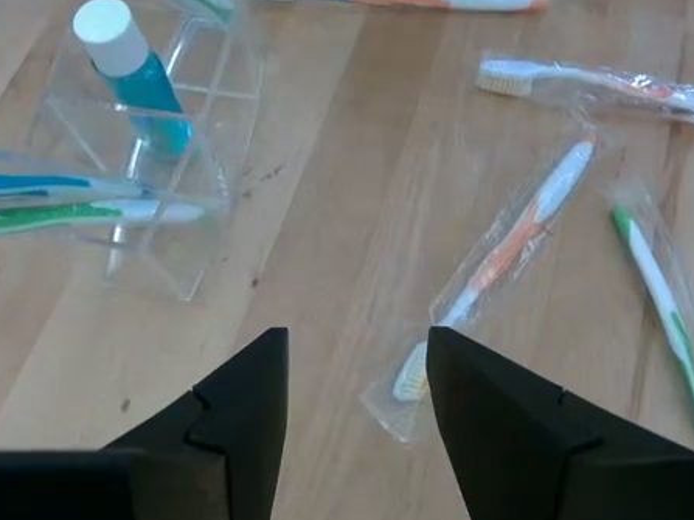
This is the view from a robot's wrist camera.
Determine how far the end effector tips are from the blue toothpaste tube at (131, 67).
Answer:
about 15.7 cm
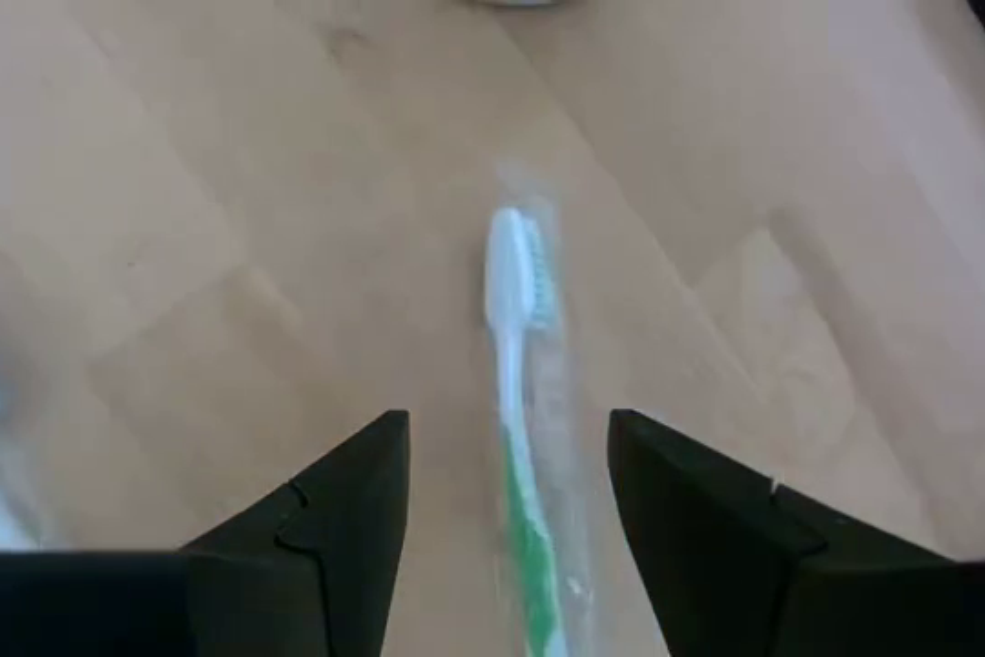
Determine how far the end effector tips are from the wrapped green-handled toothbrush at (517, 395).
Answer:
about 5.0 cm
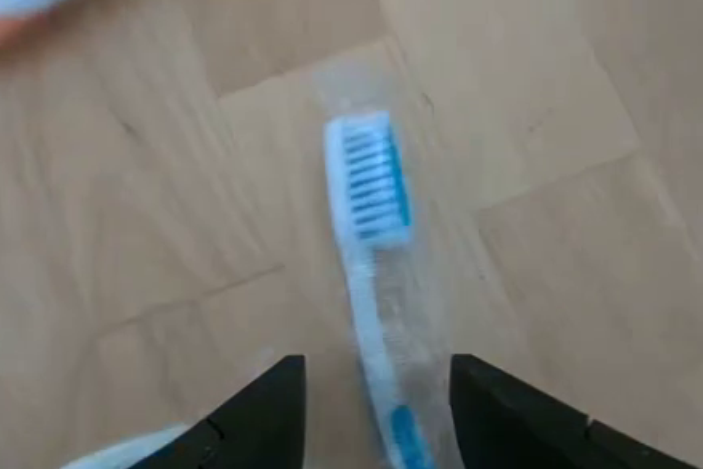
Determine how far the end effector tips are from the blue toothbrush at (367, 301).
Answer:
about 1.7 cm
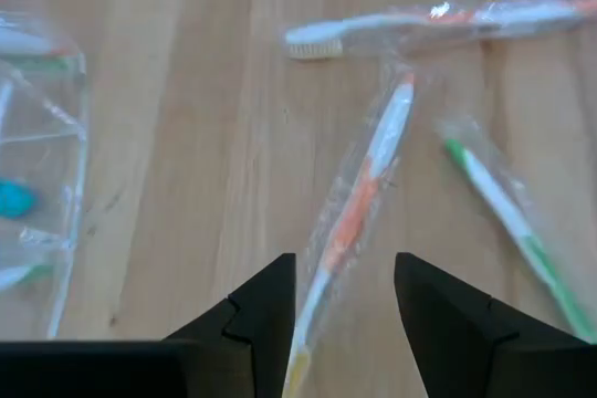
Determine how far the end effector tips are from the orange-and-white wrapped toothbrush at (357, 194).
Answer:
about 8.1 cm
